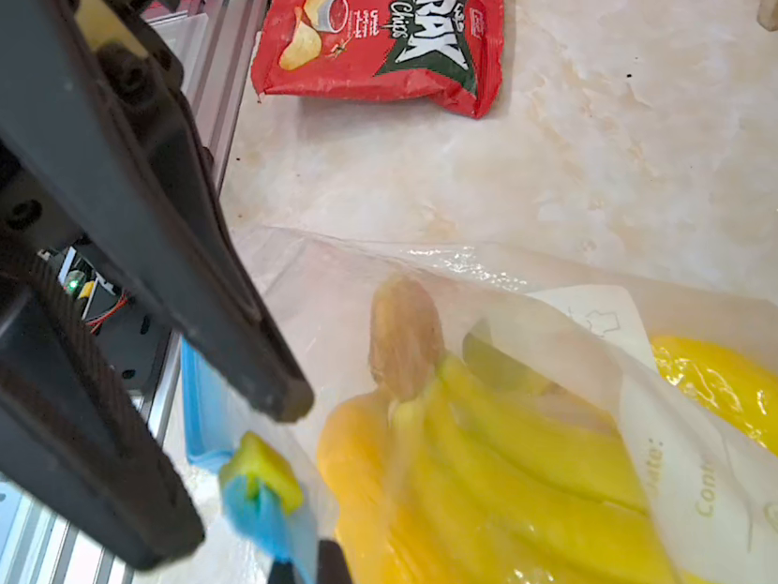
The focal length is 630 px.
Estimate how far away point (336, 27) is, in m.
0.502
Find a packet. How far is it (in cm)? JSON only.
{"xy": [378, 33], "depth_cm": 49.0}
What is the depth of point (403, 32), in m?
0.485
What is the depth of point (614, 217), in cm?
37.6
